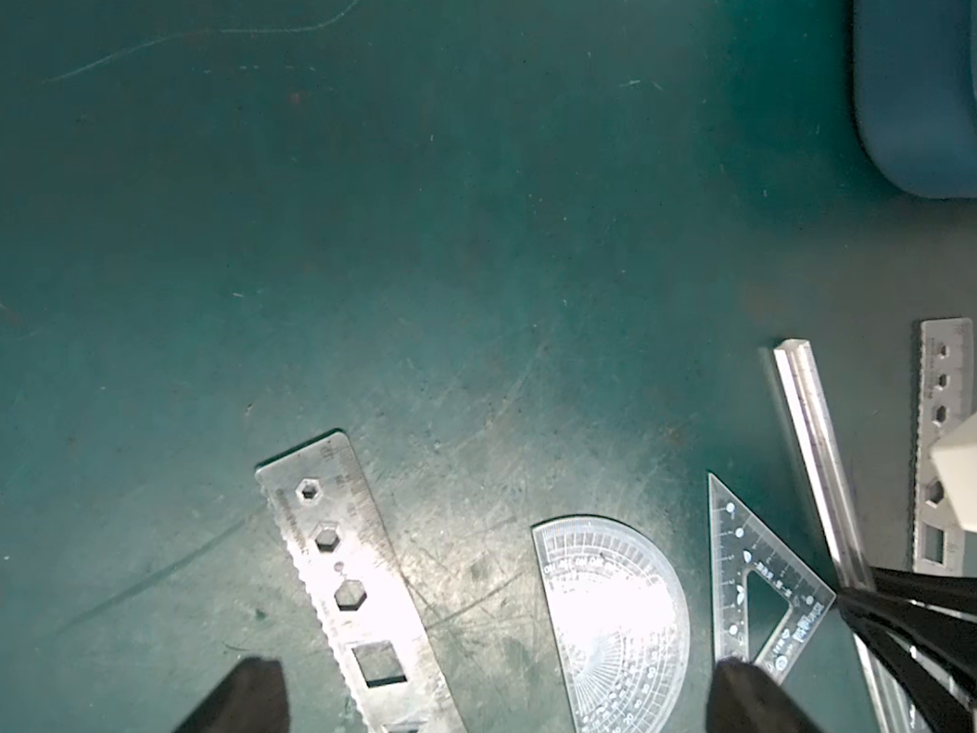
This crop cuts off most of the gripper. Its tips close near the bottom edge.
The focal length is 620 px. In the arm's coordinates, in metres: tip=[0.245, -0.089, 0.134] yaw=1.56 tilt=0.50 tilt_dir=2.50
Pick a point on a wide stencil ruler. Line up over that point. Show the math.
Wide stencil ruler: at (320, 497)
Spot straight below the gripper: (389, 479)
Gap right in the picture ≈ -0.023 m
Gap up in the picture ≈ -0.003 m
Picture right, in the arm's axes = (cos(yaw), sin(yaw)) = (cos(1.56), sin(1.56)) = (0.011, 1.000)
Picture up, in the arm's axes = (-sin(yaw), cos(yaw)) = (-1.000, 0.011)
Move = gap right · picture right + gap up · picture up = -0.023 · (0.011, 1.000) + (-0.003) · (-1.000, 0.011) = (0.003, -0.023) m
New position = tip + move = (0.245, -0.089) + (0.003, -0.023) = (0.248, -0.112) m
Distance to move = √(0.003² + (-0.023)²) = 0.023 m
Lined up already (within 0.02 m)? 0.023 ≥ 0.02, so no
